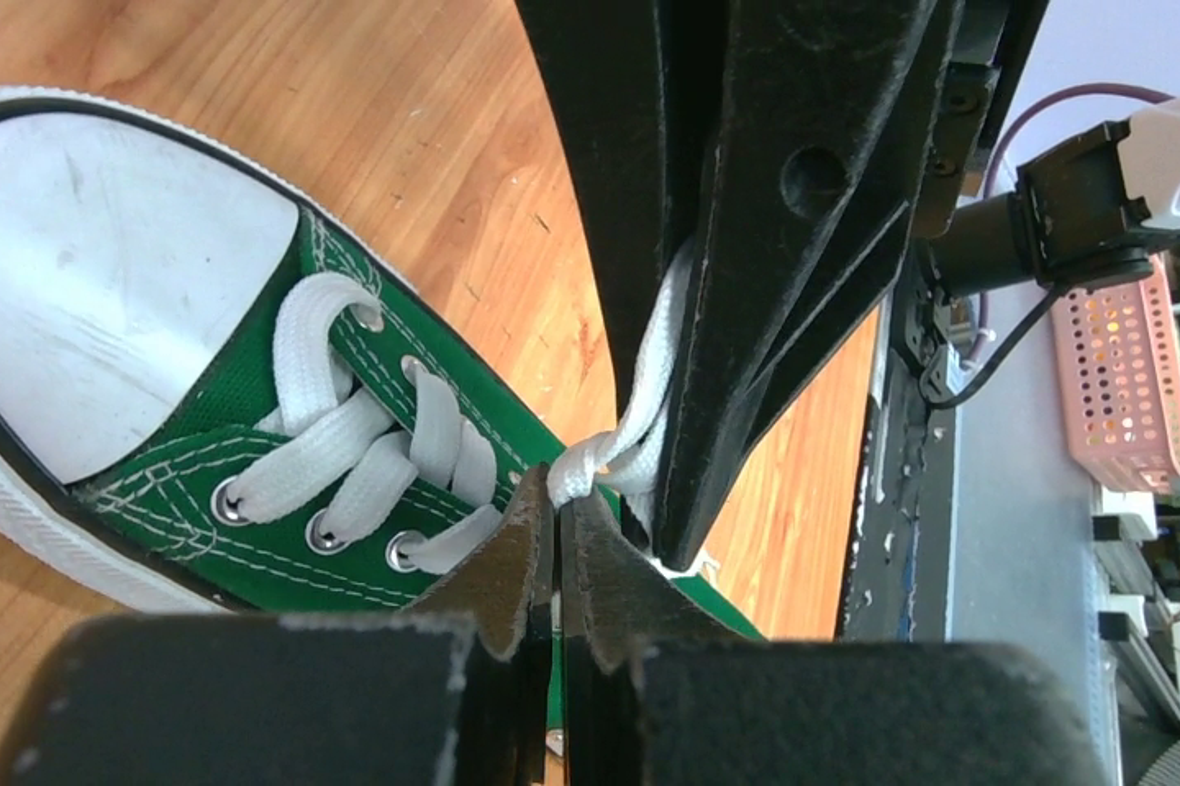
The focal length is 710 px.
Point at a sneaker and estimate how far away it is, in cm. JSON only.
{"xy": [177, 383], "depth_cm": 12.0}
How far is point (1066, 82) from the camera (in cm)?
67.6
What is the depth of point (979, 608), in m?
0.484
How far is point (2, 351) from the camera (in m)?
0.107
